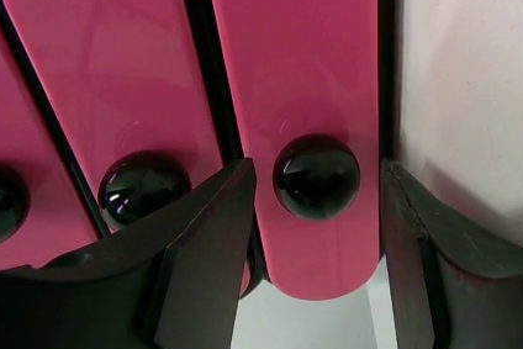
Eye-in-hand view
Query: Can you tell me the distance from the gripper's fingers to the black knob located at (318, 172) (centimetres)?
Result: roughly 1.2 cm
